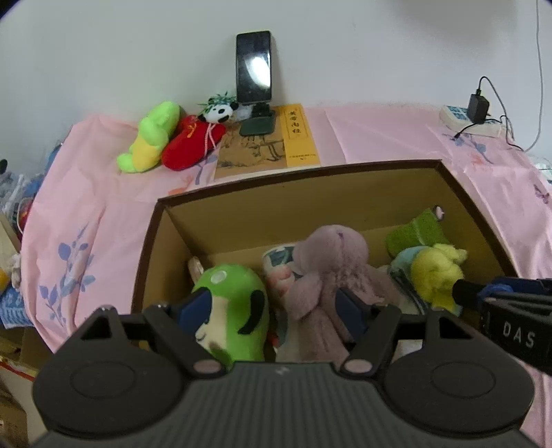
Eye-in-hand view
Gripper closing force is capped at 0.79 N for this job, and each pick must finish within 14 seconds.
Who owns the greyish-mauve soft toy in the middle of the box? I can't tell from the photo who owns it.
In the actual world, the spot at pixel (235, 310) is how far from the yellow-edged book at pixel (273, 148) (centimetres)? 32.8
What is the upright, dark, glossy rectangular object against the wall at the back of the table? A smartphone on a stand
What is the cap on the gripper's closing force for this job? The gripper's closing force is capped at 0.79 N.
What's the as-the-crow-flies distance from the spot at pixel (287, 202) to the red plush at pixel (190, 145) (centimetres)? 28.4
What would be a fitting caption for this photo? A robot gripper reaches over an open cardboard box of soft toys on a pink-covered table.
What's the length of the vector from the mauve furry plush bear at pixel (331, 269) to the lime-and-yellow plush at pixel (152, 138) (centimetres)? 40.5
